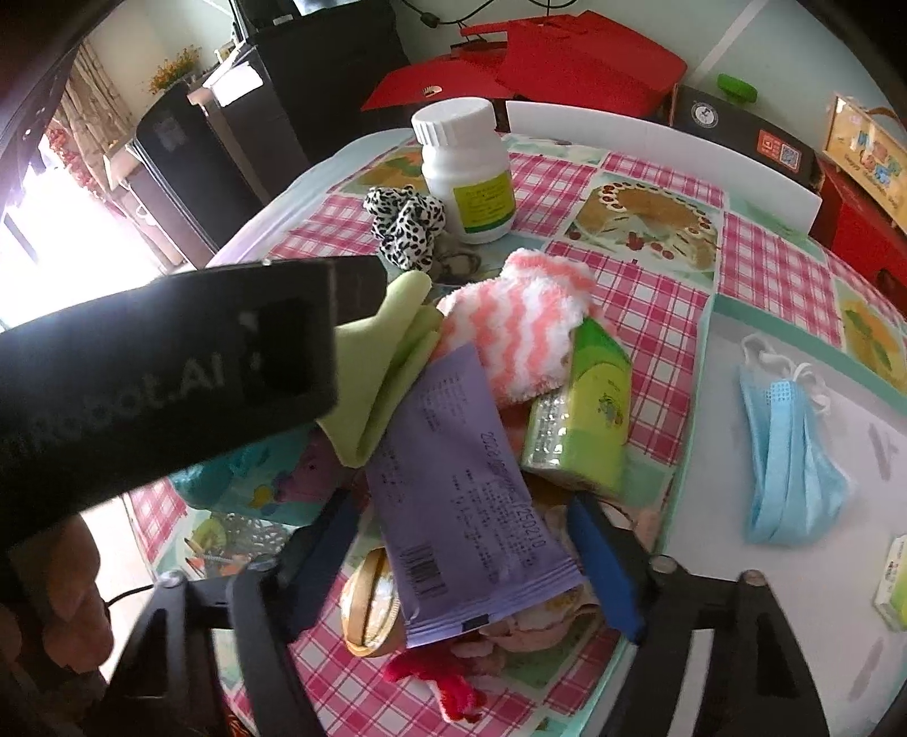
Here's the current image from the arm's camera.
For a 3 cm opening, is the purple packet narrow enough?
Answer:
no
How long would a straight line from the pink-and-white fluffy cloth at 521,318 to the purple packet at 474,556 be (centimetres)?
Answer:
8.7
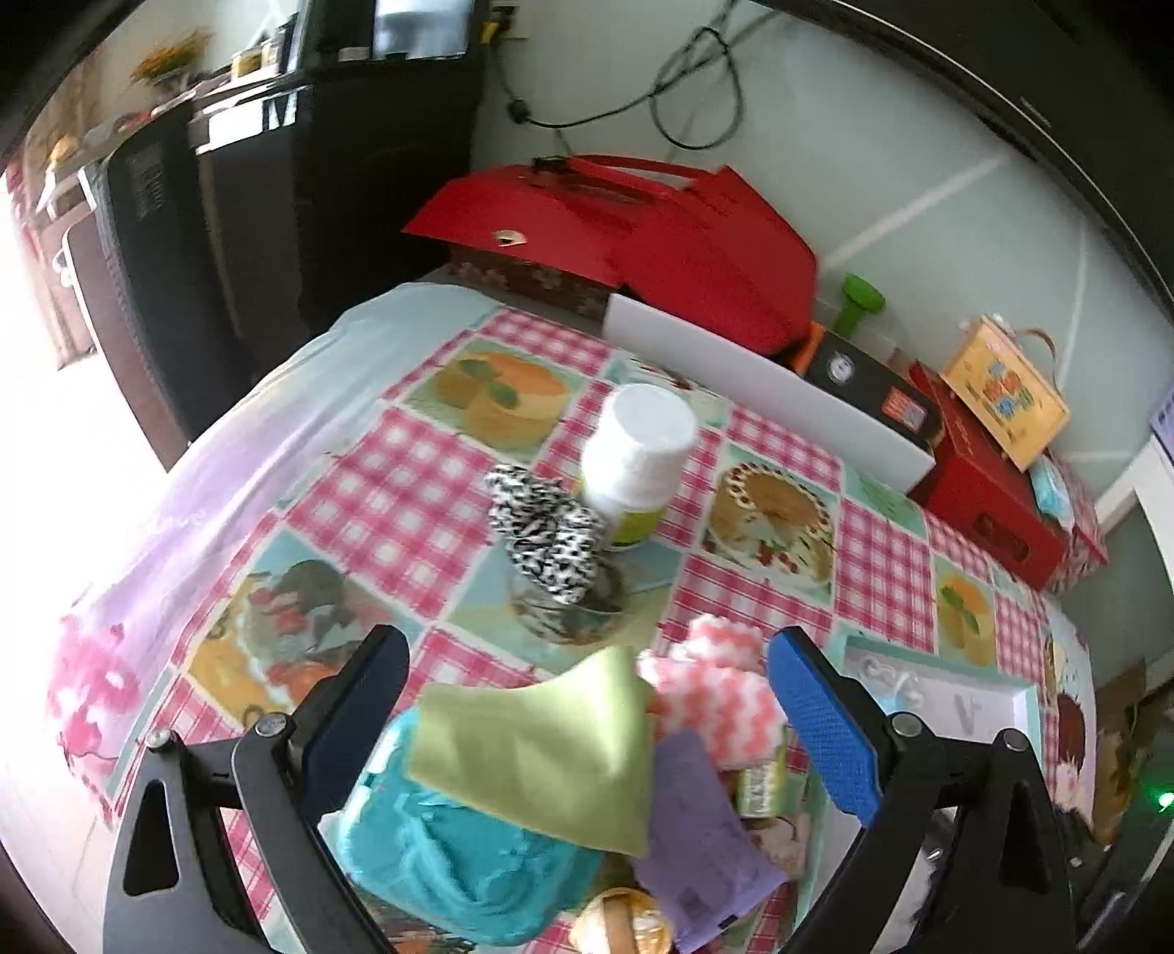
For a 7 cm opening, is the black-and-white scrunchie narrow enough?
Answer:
yes
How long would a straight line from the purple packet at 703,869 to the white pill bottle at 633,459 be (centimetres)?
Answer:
20.1
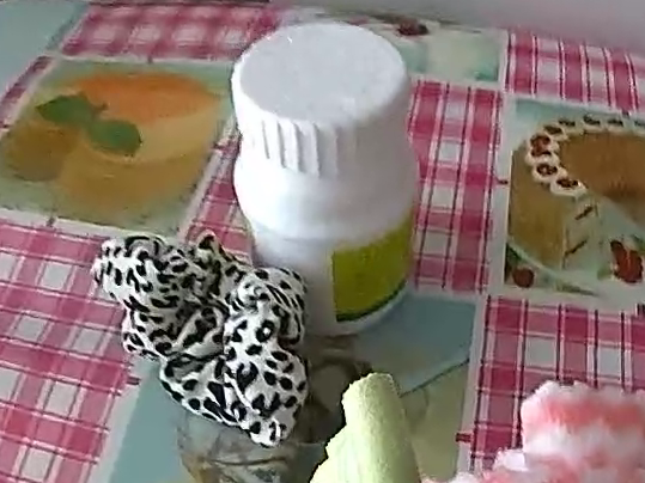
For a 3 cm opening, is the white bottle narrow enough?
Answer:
no
